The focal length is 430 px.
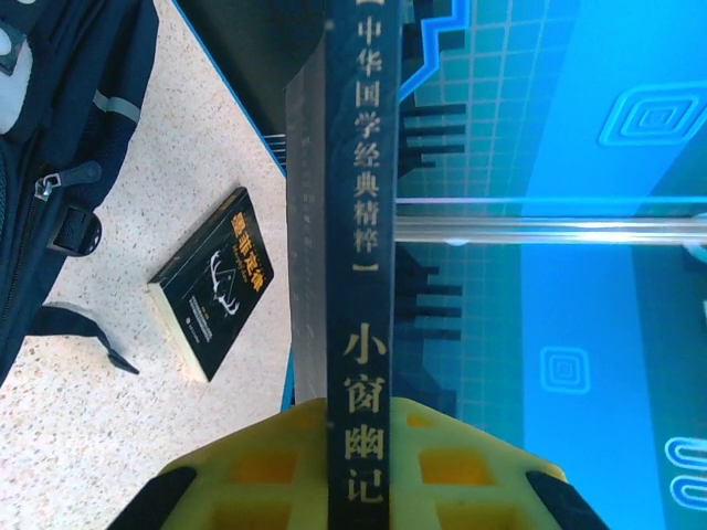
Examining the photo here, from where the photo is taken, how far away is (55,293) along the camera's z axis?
12.47 inches

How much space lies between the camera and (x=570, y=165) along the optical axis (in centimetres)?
65.4

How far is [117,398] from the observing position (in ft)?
1.241

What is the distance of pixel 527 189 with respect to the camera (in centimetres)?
72.7

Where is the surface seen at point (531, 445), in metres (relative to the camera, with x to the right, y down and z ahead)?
(0.292, 0.296, 0.698)

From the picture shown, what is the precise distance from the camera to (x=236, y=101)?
56.4cm

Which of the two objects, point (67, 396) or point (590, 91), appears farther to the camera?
point (590, 91)

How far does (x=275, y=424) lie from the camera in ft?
0.252

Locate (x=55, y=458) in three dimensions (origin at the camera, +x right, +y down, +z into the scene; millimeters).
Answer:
(-224, 146, 319)

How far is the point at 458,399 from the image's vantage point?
2.465 feet

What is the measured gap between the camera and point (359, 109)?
5.4cm

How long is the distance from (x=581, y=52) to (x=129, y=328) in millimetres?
549

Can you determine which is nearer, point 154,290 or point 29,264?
point 29,264

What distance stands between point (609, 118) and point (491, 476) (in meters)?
0.627

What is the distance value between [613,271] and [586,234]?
80 millimetres

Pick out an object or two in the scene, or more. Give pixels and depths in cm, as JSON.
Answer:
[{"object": "black book", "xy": [210, 282], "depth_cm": 49.1}]

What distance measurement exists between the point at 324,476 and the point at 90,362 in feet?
1.181

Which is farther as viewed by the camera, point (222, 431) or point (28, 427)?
point (222, 431)
